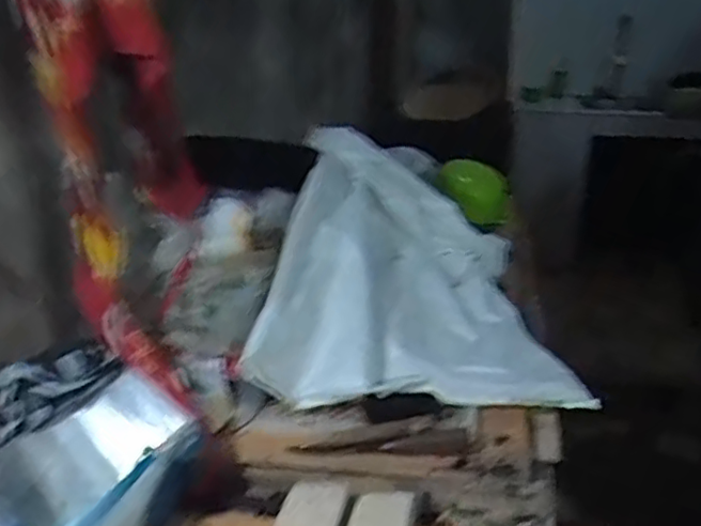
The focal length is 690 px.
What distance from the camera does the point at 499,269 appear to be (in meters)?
1.350

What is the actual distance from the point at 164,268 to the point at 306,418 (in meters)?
0.291

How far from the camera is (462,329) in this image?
3.999ft

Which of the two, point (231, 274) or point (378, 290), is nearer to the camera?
point (231, 274)

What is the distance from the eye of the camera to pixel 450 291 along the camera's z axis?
1.270 meters

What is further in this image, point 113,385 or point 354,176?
point 354,176

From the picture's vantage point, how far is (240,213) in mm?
968

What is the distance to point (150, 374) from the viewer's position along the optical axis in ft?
2.996

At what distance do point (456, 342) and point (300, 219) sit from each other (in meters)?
0.346

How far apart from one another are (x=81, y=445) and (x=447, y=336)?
1.968ft

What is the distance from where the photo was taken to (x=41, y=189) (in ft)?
3.041

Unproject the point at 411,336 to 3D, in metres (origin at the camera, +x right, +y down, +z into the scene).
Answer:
(0.103, 0.123, 1.148)

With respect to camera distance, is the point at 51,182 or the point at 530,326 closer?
the point at 51,182

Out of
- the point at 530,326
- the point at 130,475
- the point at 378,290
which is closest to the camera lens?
the point at 130,475

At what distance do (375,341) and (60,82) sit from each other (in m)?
0.575

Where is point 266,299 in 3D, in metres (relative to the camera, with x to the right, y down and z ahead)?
(-0.120, 0.053, 1.003)

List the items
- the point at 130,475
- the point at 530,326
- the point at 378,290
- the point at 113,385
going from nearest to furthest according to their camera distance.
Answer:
1. the point at 130,475
2. the point at 113,385
3. the point at 378,290
4. the point at 530,326

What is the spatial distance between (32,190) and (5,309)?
0.508ft

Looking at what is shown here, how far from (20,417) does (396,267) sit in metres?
0.630

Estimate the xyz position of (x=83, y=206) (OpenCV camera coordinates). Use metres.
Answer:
(-0.326, -0.069, 0.869)

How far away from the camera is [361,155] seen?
1.224 m

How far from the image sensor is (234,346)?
1.006 metres

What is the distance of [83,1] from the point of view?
0.749m
